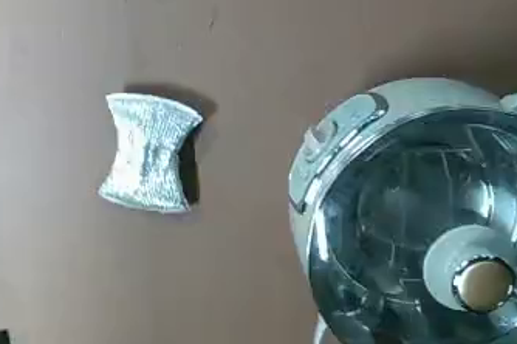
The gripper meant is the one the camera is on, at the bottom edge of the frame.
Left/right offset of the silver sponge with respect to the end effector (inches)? 2.8 in to the left
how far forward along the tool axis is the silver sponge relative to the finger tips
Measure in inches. about 16.9 in
